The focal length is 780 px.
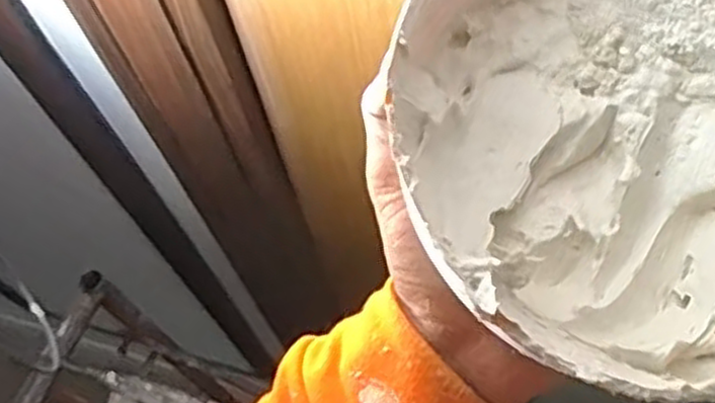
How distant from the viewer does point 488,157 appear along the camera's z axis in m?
0.276

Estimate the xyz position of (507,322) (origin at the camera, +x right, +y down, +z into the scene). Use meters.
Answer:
(0.042, 0.033, 0.214)

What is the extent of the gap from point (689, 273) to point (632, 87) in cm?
7.1

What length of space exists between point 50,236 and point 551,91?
4.592ft

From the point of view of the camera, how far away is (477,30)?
290 mm

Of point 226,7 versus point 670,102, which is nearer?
point 670,102

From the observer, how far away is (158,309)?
1745 millimetres

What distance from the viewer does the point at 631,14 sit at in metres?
0.285

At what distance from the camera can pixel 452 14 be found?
0.935 feet

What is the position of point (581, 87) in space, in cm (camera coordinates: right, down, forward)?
(8.4, -4.2, 28.0)

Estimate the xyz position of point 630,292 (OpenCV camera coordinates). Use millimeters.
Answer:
(95, 32, 263)

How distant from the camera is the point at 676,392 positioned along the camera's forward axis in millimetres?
213

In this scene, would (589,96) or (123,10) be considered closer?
(589,96)

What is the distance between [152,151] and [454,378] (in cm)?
109.0

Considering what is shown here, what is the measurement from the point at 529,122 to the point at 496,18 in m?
0.044

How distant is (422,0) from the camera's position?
25.2cm

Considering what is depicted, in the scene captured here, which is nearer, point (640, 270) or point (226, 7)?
point (640, 270)

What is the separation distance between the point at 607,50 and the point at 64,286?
1480 millimetres

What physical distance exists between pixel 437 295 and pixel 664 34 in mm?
131

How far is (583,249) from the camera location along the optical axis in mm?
267

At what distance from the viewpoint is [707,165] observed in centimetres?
27.0

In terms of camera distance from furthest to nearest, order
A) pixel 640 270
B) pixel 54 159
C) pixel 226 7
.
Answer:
pixel 54 159 > pixel 226 7 > pixel 640 270

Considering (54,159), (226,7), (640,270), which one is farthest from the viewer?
(54,159)
